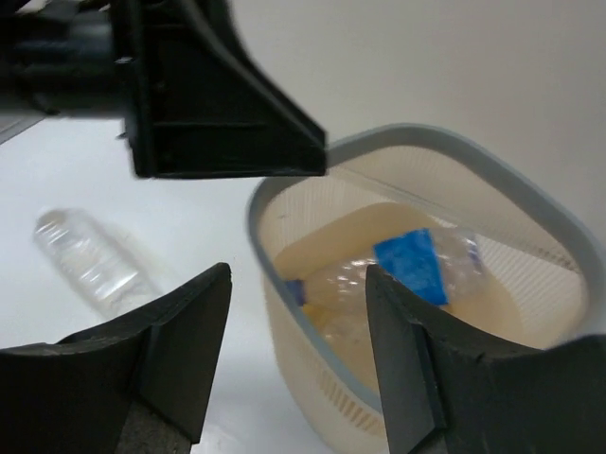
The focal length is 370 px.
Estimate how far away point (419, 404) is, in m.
0.076
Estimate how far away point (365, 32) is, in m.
0.574
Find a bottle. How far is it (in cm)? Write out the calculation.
Position in the image: (96, 264)
Edge pixels: (71, 284), (115, 240)
Apparent size = √((115 - 71)² + (284 - 240)²) = 62 px
Real size ≈ 9.1 cm
Depth = focal length × real size / apparent size = 370 × 9.1 / 62 = 54.3 cm
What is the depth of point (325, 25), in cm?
59.3
